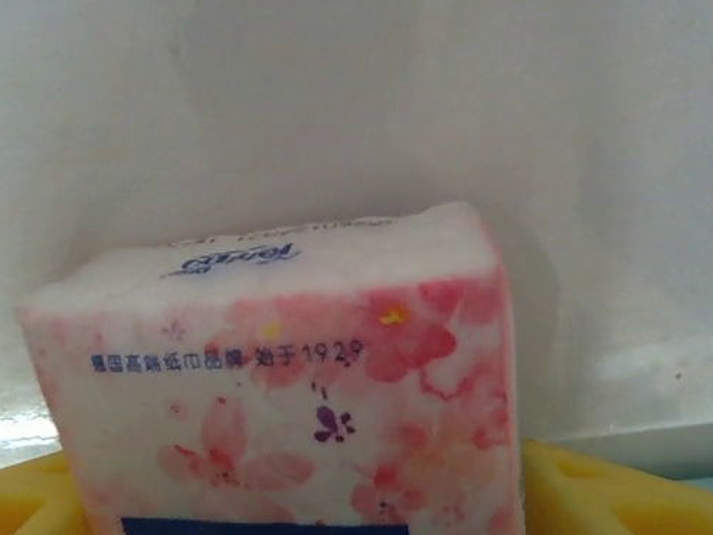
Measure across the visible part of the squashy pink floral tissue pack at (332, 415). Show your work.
Real span ≈ 4.8 cm
Edges: (59, 432), (513, 404)
Span in pixels = √((513 − 59)² + (432 − 404)²) = 455 px
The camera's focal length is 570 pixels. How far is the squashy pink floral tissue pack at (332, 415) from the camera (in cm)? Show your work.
Distance = focal length × real span ÷ span in pixels = 570 × 4.8 ÷ 455 = 6.0 cm
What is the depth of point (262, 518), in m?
0.061
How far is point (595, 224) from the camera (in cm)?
8.4
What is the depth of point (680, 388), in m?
0.095
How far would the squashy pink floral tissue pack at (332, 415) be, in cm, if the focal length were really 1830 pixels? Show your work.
Distance = focal length × real span ÷ span in pixels = 1830 × 4.8 ÷ 455 = 19.3 cm
